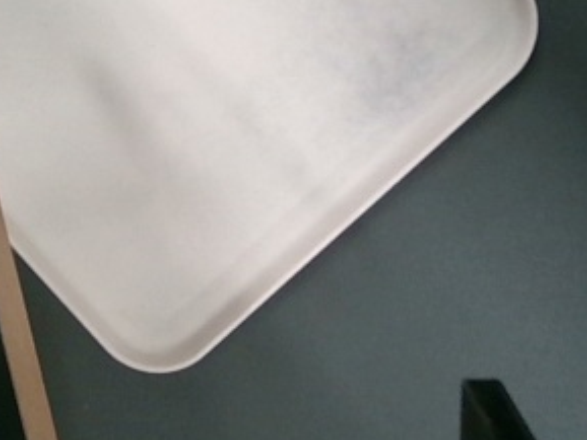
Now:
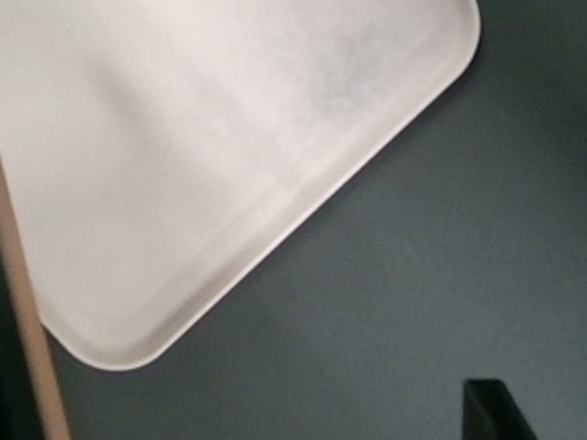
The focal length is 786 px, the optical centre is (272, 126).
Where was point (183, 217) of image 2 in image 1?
[226, 218]
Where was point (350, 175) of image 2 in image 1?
[400, 176]
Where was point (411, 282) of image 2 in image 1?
[461, 288]
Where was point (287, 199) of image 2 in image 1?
[334, 200]
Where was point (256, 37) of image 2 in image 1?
[305, 33]
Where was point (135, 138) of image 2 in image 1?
[177, 135]
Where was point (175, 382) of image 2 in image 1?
[215, 388]
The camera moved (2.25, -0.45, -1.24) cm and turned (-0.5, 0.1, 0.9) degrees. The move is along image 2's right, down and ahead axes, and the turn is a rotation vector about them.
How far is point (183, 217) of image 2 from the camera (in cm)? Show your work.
Same point in image 1: (226, 218)
Lens distortion: small
Without the rotation = (226, 218) rotated by (0.5, -0.1, -0.9) degrees = (226, 212)
Parallax in x = 226 − 183 = 43 px
Pixels from centre = 226 − 272 = -46 px
Depth = (focal length × move right − pixels from centre × move ahead) ÷ parallax = (786 × 2.25 − (-46) × (-1.24)) ÷ 43 = (1768.5 − 57.04) ÷ 43 = 1711.46 ÷ 43 = 39.8 cm
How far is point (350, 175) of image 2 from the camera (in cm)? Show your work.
Same point in image 1: (400, 176)
Lens distortion: small
Without the rotation = (400, 176) rotated by (0.5, -0.1, -0.9) degrees = (399, 167)
Parallax in x = 399 − 350 = 49 px
Pixels from centre = 399 − 272 = 127 px
Depth = (focal length × move right − pixels from centre × move ahead) ÷ parallax = (786 × 2.25 − 127 × (-1.24)) ÷ 49 = (1768.5 − (-157.48)) ÷ 49 = 1925.98 ÷ 49 = 39.3 cm
